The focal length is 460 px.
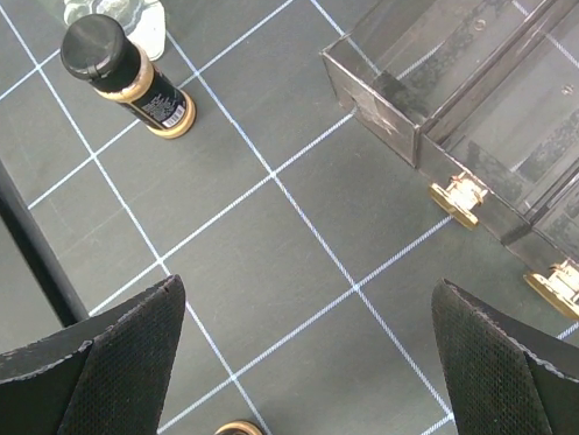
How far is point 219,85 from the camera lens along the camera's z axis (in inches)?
14.57

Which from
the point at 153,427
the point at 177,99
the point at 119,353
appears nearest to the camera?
the point at 119,353

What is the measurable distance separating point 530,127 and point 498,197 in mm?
96

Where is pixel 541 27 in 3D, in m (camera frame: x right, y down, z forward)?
(0.178, -0.135, 0.316)

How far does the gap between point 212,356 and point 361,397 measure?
0.110 meters

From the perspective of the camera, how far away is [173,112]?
1.123ft

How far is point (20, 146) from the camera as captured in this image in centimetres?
40.3

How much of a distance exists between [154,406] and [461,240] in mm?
241

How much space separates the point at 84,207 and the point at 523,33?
0.355 m

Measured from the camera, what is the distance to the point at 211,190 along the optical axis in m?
0.354

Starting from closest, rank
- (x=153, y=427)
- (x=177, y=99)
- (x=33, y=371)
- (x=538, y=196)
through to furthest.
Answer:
(x=33, y=371), (x=153, y=427), (x=538, y=196), (x=177, y=99)

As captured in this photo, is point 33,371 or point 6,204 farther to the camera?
point 6,204

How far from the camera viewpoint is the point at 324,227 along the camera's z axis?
1.079ft

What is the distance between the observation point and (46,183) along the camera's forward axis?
1.279ft

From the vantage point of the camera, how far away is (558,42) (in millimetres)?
315

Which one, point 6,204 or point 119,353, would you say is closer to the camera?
point 119,353

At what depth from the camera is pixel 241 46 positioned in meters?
0.372

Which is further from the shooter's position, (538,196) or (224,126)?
(224,126)

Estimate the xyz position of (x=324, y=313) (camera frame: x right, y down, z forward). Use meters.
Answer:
(0.025, 0.067, 0.317)

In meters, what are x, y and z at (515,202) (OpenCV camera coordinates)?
(0.154, -0.010, 0.302)

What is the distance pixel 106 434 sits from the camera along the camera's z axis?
9.6cm

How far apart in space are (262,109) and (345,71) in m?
0.093

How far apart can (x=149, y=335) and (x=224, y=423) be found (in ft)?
0.751
